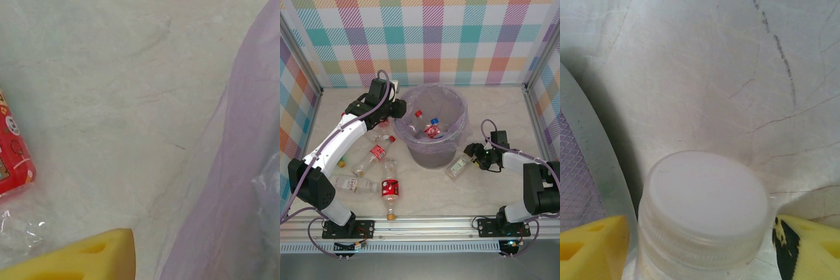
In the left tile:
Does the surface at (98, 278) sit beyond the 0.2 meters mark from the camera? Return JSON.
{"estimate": false}
